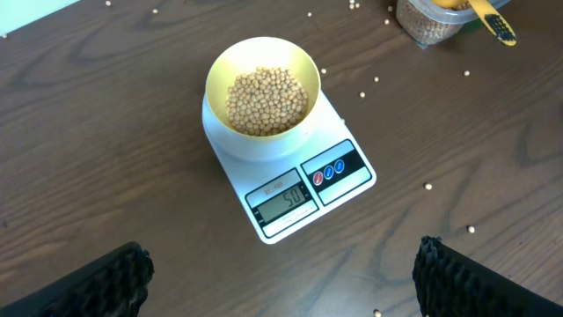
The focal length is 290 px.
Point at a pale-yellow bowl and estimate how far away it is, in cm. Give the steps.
Pixel: (266, 52)
Edges: (213, 64), (310, 110)
Size in pixels = sqrt((310 - 213)**2 + (110 - 64)**2) = 107 px
Actual size ~ 11.6 cm
Depth = focal length * actual size / size in pixels = 290 * 11.6 / 107 = 31.4 cm
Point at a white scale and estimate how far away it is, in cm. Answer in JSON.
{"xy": [294, 186], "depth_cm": 32.7}
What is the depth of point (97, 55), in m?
0.417
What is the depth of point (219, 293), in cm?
31.2
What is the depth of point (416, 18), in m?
0.367
